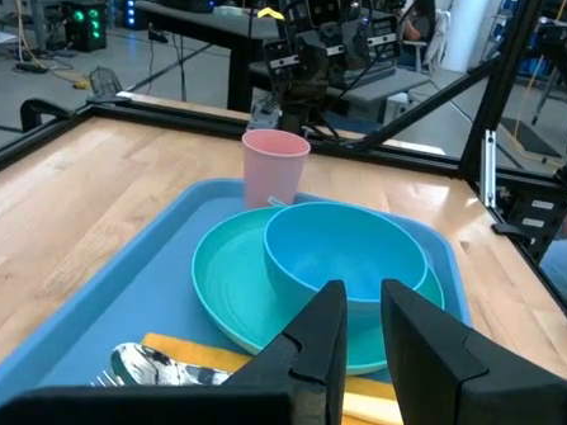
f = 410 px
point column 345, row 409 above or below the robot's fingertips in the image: Below.
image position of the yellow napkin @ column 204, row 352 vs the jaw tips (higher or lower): Lower.
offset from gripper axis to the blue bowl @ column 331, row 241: Left by 0.1cm / down by 11.8cm.
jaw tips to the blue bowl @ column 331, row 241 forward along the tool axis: 31.5cm.
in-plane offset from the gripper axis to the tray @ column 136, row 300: Left by 18.8cm / down by 14.8cm.
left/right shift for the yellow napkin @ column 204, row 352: Left by 10.9cm.
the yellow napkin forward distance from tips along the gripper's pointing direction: 18.9cm.
